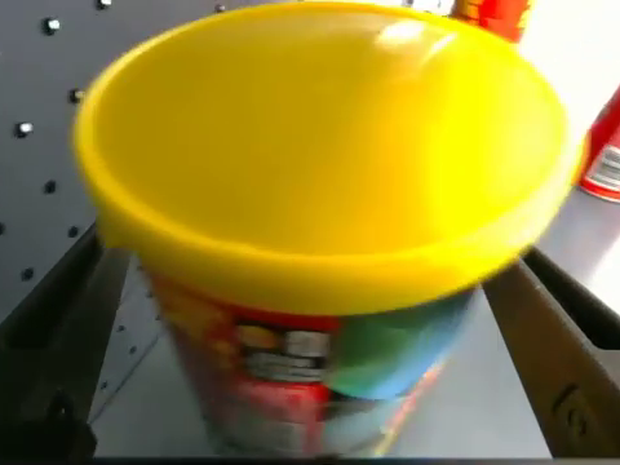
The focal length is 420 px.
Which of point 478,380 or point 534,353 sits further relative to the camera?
point 478,380

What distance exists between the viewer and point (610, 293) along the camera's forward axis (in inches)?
11.42

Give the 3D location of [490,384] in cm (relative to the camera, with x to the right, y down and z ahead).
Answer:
(10.0, 8.5, 24.2)

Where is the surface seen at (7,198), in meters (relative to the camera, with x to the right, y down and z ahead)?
(-0.106, -0.012, 0.136)

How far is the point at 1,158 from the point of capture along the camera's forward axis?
131 mm

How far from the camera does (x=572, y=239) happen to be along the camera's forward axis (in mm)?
327

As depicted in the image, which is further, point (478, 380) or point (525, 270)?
point (478, 380)

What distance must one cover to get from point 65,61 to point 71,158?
0.118 ft

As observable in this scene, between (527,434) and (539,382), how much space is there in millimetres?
161

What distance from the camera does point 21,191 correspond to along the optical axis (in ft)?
0.462

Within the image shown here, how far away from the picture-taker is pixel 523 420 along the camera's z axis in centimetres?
22.9

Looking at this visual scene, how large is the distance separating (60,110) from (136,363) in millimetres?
153

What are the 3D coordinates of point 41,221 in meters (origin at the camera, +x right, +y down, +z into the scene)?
(-0.103, -0.004, 0.152)

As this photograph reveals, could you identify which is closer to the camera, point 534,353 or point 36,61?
point 534,353

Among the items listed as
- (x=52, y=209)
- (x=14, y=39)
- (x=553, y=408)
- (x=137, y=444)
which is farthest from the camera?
(x=137, y=444)

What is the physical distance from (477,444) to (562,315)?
16.3 cm

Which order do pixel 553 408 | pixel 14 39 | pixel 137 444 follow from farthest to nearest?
pixel 137 444 > pixel 14 39 > pixel 553 408

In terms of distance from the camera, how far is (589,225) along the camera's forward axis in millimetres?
337

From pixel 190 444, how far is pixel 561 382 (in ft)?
0.613

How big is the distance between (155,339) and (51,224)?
117 mm

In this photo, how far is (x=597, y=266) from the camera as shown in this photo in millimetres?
307

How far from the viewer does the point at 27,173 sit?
0.464 feet

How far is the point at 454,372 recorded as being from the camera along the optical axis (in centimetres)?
24.6
